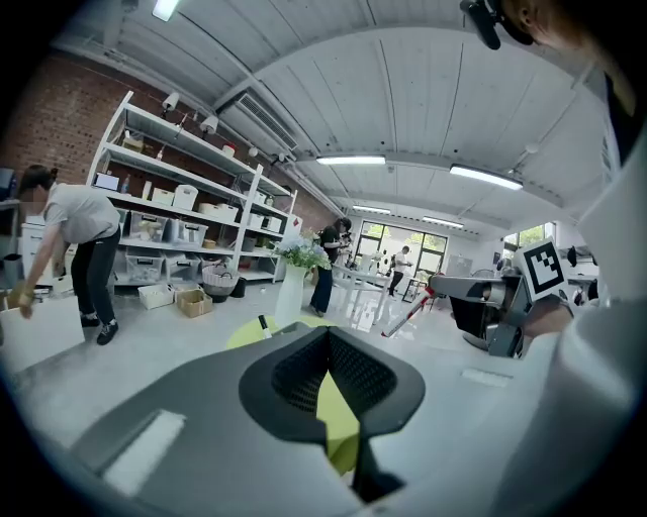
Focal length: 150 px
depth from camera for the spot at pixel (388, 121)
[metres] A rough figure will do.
Looks like 1.53 m.
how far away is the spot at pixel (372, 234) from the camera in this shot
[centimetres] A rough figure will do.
I'd say 550 cm.
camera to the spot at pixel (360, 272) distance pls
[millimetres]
The camera is 2002 mm from the spot at pixel (360, 272).
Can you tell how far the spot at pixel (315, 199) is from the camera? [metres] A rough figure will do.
I'd say 4.52 m.
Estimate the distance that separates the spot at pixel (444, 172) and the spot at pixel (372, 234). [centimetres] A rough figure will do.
About 350 cm apart.
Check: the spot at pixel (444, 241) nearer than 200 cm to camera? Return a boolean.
False
